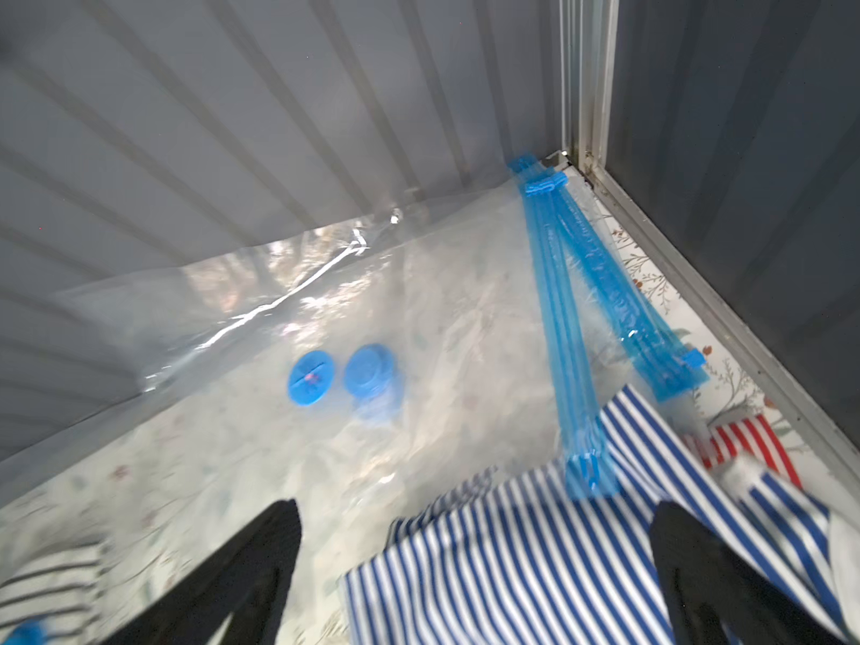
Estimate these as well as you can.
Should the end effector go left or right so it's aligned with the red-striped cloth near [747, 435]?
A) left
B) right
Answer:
B
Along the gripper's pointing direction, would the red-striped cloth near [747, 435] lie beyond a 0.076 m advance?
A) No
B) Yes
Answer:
B
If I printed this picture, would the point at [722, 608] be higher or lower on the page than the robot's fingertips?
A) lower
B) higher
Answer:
A
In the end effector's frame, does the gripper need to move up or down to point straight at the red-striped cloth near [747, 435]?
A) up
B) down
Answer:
B
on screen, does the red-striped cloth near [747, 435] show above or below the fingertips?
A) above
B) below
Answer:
A
